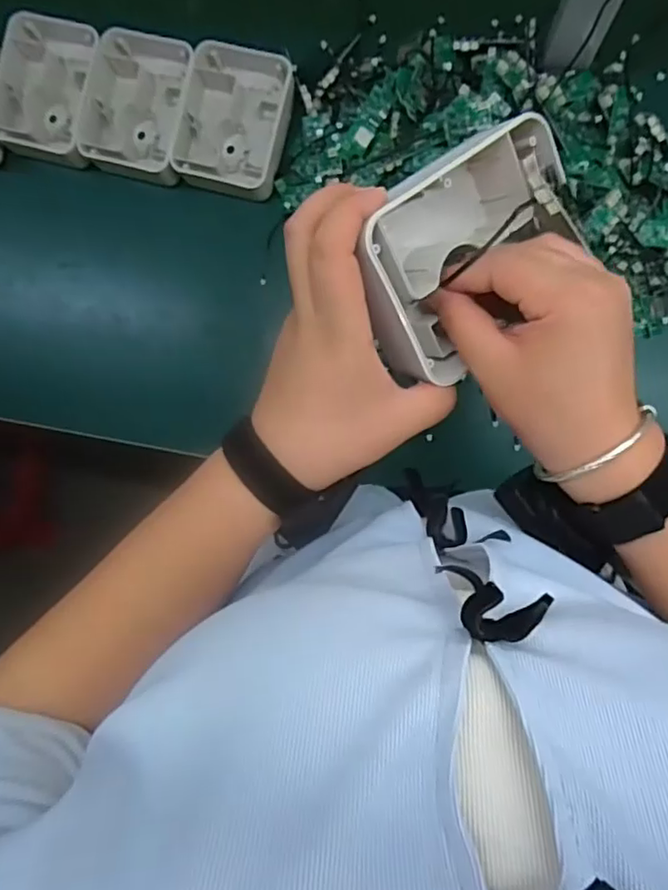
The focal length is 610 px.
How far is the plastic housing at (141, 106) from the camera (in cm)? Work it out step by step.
Endpoints: (148, 34), (125, 176)
Actual span ≈ 14.4 cm
Span in the image = √((148 - 125)² + (176 - 34)²) = 144 px
Distance = focal length · actual span / span in the image = 610 · 14.4 / 144 = 61.0 cm
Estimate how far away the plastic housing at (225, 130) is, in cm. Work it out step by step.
Endpoints: (249, 48), (218, 192)
Actual span ≈ 14.7 cm
Span in the image = √((249 - 218)² + (192 - 48)²) = 147 px
Distance = focal length · actual span / span in the image = 610 · 14.7 / 147 = 61.0 cm
